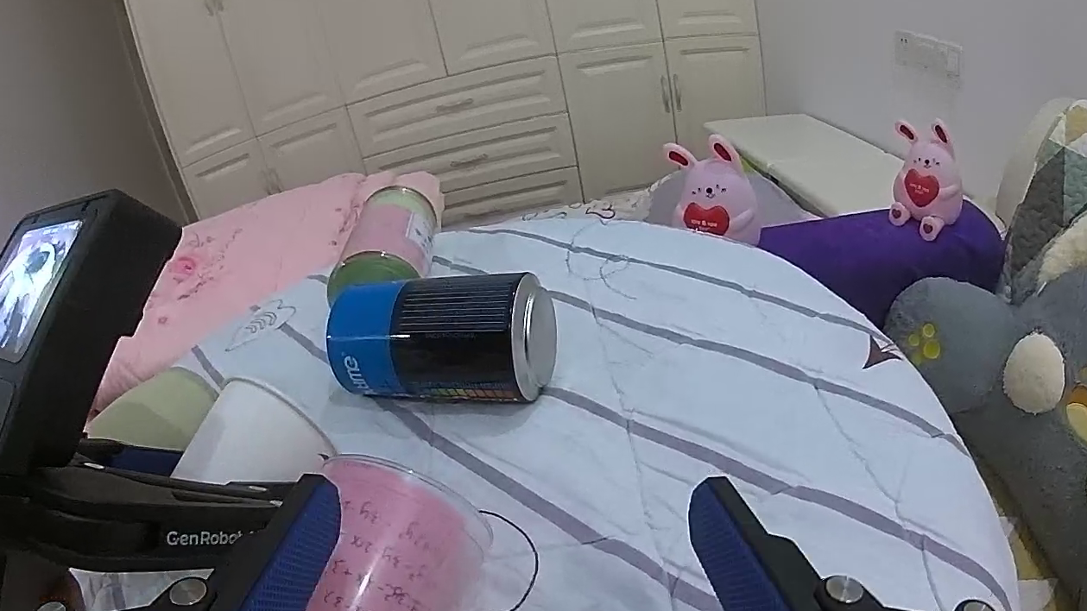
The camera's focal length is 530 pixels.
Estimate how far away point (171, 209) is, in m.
3.058
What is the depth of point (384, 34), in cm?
162.0
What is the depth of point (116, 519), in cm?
9.5
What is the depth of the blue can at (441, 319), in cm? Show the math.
True size ≈ 6.1 cm
Endpoints: (441, 277), (441, 399)
Size in pixels = 399 − 277 = 122 px
Depth = focal length × true size ÷ size in pixels = 530 × 6.1 ÷ 122 = 26.5 cm
